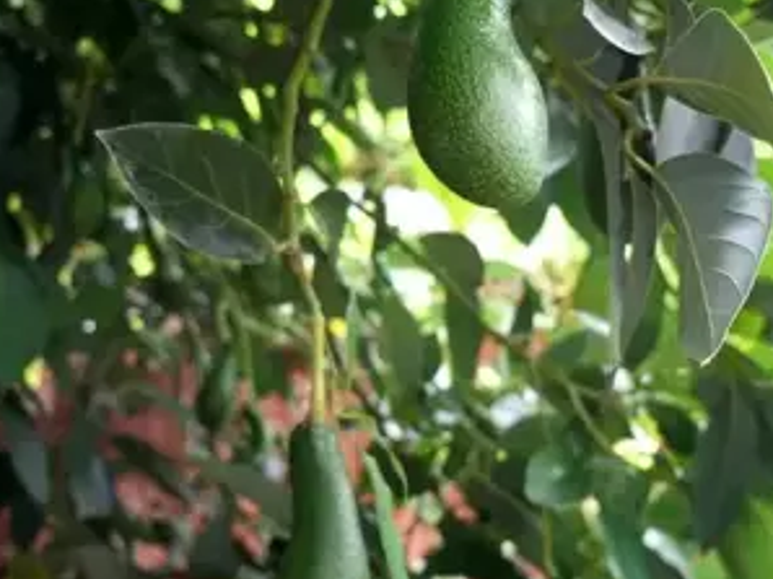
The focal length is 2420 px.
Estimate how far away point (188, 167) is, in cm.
117.6
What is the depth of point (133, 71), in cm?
165.1
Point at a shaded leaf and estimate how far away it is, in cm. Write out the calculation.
Position in the image: (714, 242)
Endpoints: (709, 359), (714, 157)
Size in the image = sqrt((714 - 709)^2 + (359 - 157)^2) = 202 px
Real size ≈ 8.7 cm
Distance from the camera = focal length * real size / size in the image = 2420 * 8.7 / 202 = 104.2 cm
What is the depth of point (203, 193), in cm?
118.7
